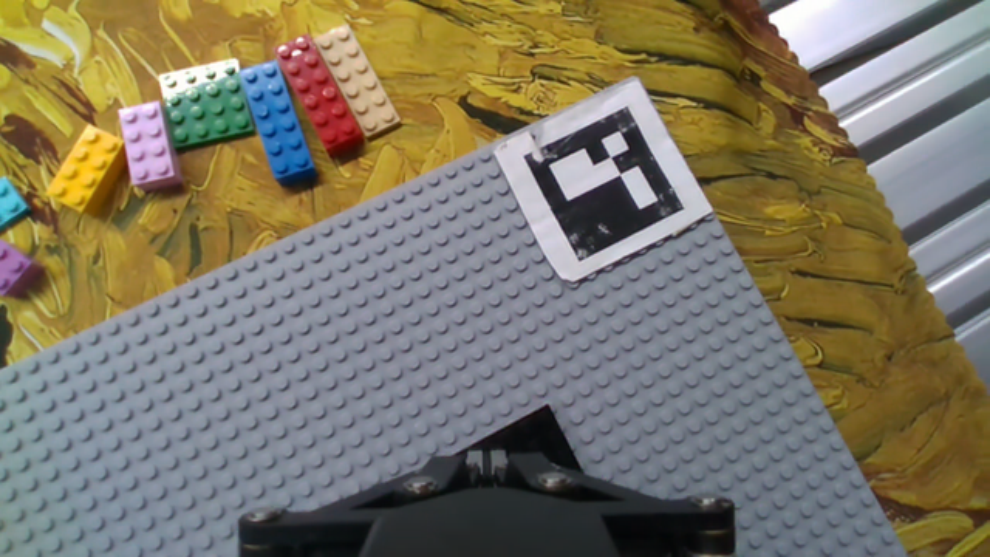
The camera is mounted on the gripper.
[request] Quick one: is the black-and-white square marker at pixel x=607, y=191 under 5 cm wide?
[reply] No
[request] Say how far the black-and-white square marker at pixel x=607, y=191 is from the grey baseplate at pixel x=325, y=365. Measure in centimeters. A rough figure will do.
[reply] I get 13 cm.
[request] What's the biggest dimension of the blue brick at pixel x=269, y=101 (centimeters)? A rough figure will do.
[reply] Best guess, 5 cm.
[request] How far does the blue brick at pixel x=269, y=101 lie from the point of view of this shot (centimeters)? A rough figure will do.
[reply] The blue brick at pixel x=269, y=101 sits about 28 cm away.
